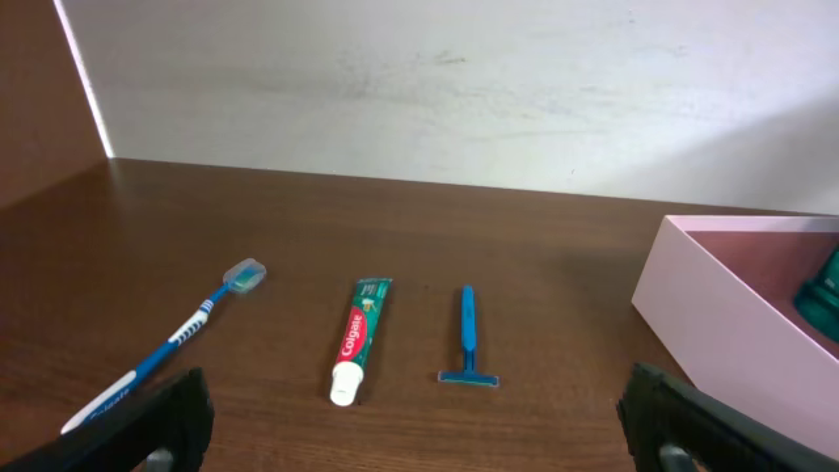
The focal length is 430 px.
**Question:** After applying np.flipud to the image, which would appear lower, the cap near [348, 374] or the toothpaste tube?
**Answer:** the toothpaste tube

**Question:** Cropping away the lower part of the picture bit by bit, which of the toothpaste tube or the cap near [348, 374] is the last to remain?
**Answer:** the toothpaste tube

